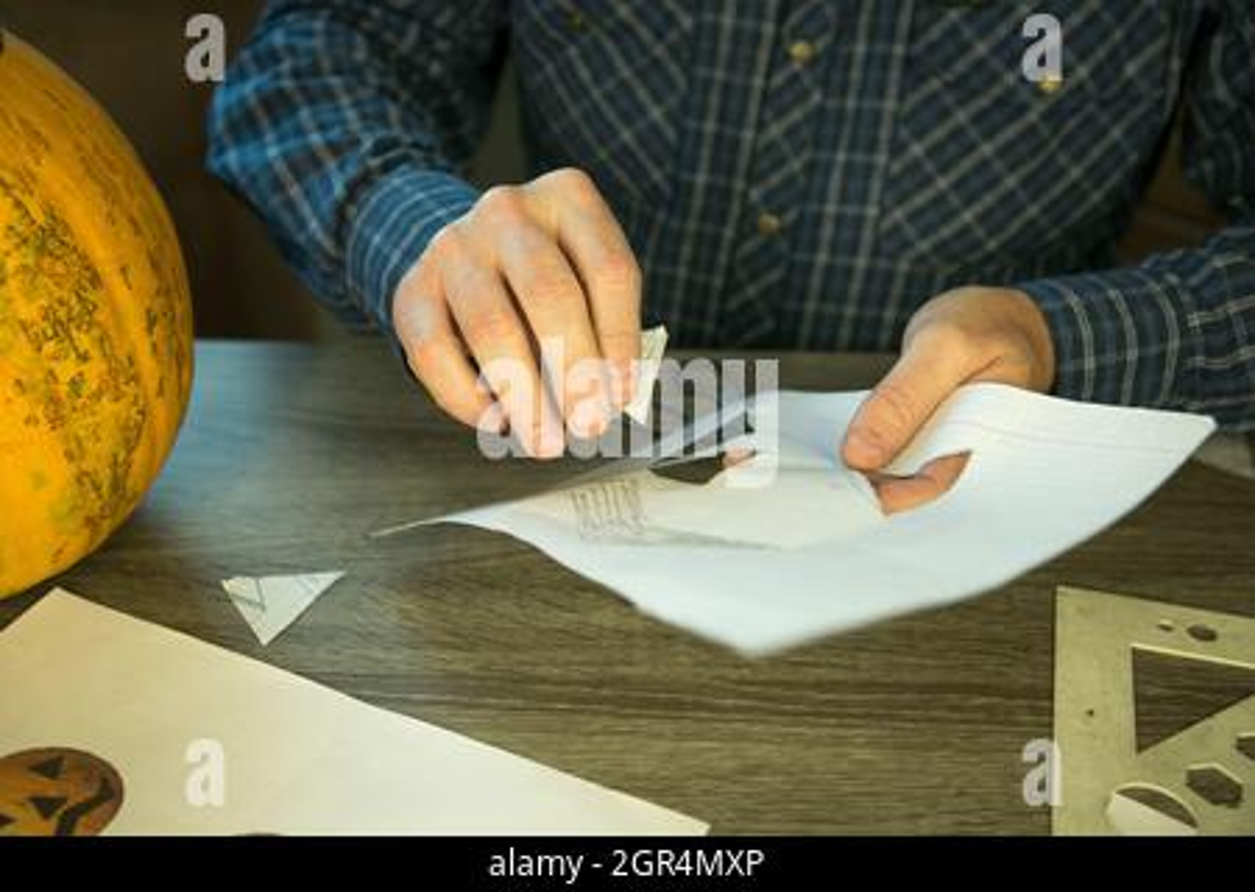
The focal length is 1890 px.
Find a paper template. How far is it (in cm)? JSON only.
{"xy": [835, 519], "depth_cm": 68.5}
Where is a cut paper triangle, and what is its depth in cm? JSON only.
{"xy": [277, 600], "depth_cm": 65.5}
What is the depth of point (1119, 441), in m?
0.691
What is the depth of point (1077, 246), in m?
0.976
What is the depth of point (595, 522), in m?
0.689
